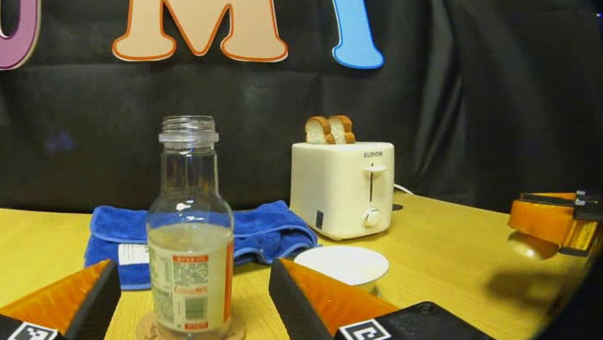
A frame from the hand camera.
Measure the bottle at x=190, y=234 to the fluffy blue towel at x=266, y=229, straight line. -> 0.251 m
Check which of the bottle at x=190, y=234 and the fluffy blue towel at x=266, y=229 is farther from the camera. -> the fluffy blue towel
How much larger is the depth of the point at x=389, y=276 than that of the point at x=131, y=301? -> 0.103 m
Relative to the point at x=28, y=53, how far back does the point at x=427, y=140 sit? -> 0.483 m
Tell me the distance from the viewpoint to the point at x=242, y=136. -> 0.596 m
i need the depth for the point at x=157, y=144 -> 0.525 m
